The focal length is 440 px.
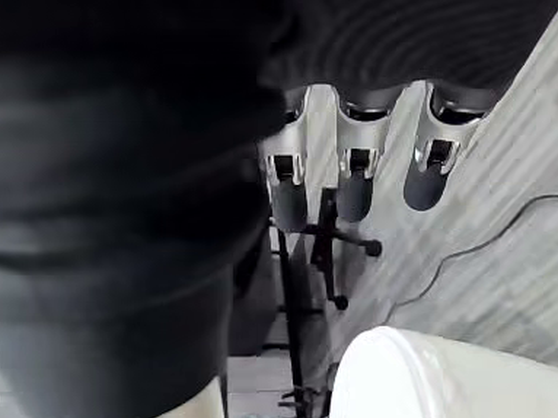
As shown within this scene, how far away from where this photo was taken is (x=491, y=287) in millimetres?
974

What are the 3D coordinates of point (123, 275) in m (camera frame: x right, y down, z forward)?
(-0.026, 0.012, 0.078)

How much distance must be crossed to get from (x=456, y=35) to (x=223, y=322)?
0.077m

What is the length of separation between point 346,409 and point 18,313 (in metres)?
0.865

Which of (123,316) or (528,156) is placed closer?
(123,316)

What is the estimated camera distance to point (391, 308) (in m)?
1.487

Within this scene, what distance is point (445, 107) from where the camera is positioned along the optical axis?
0.132 meters

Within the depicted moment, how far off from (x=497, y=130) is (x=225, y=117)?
1098 mm

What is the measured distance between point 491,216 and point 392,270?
545 millimetres

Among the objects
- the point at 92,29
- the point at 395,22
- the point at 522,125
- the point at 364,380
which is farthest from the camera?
the point at 522,125

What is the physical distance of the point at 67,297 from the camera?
7.7cm

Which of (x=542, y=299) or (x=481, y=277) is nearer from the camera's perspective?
(x=542, y=299)

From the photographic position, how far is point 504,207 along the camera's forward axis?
964 millimetres

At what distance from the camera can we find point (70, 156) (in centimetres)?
5.9

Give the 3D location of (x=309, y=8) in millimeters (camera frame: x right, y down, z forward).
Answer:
(4, -23, 55)

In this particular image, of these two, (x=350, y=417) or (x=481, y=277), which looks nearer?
(x=350, y=417)

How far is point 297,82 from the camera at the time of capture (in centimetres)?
7.8

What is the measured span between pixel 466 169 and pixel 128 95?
1.186 meters

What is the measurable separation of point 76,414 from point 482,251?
1.071 metres

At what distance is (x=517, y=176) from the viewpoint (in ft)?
3.055

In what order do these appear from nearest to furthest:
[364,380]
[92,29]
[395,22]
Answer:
[92,29], [395,22], [364,380]

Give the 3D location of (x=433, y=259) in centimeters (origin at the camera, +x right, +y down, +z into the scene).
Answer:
(45.1, 14.7, 124.5)

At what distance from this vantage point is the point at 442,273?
46.95 inches
